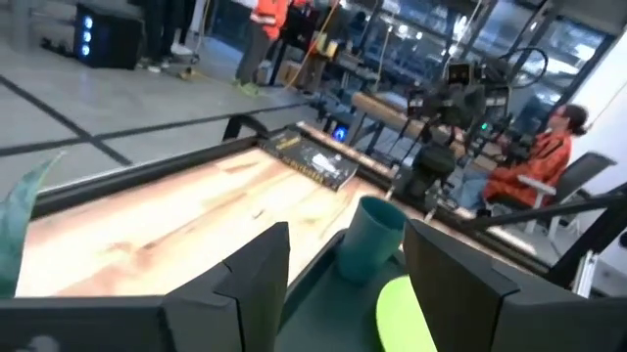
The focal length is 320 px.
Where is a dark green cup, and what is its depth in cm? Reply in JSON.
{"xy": [373, 236], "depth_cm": 39.7}
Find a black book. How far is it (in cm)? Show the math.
Position in the image: (310, 157)
Opposite edges: (272, 137), (349, 178)
Apparent size = sqrt((349 - 272)^2 + (178 - 137)^2) = 87 px
Actual size: about 20.7 cm
Distance = focal length * actual size / apparent size = 320 * 20.7 / 87 = 76.1 cm
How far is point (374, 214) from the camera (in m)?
0.436
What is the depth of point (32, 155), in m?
1.620
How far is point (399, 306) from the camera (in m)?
0.417
